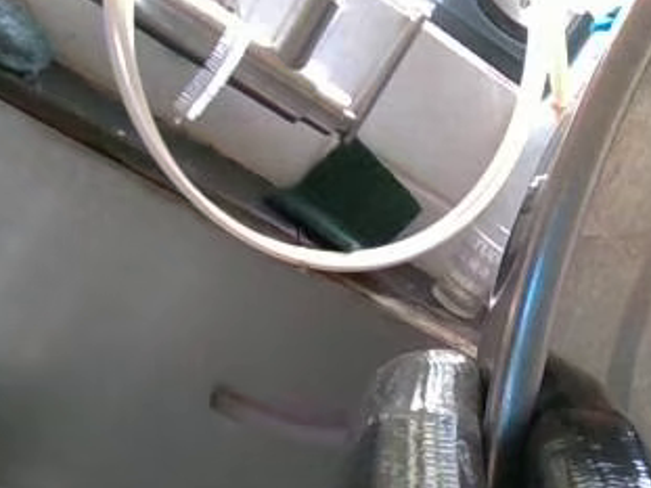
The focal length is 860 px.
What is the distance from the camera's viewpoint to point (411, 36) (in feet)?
1.49

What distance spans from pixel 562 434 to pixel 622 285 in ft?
0.19

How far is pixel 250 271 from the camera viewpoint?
18.18 inches

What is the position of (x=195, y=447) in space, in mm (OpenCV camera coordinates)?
(-76, 121, 495)

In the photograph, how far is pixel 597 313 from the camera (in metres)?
0.12

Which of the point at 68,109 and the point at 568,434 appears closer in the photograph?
the point at 568,434

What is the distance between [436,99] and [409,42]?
0.06 metres

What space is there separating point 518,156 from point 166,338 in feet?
0.76

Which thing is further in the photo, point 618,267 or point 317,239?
point 317,239

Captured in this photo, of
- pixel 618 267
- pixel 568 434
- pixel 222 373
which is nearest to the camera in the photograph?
pixel 568 434

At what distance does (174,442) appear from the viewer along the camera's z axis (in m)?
0.49

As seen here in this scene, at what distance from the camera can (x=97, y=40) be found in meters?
0.46

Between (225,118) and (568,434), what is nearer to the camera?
(568,434)

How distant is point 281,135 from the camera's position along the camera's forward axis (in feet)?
1.62

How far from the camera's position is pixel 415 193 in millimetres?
511

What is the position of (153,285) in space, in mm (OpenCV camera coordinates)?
(-91, 23, 460)

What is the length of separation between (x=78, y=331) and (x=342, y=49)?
0.683ft

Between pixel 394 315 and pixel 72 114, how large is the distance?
0.20 m

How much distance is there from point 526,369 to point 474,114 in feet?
1.46

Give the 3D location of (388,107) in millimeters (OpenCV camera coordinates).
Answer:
(38, -79, 497)

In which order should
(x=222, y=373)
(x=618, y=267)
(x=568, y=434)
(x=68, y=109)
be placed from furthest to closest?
(x=222, y=373)
(x=68, y=109)
(x=618, y=267)
(x=568, y=434)

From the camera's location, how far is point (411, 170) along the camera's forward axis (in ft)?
1.67

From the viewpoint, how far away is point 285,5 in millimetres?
452
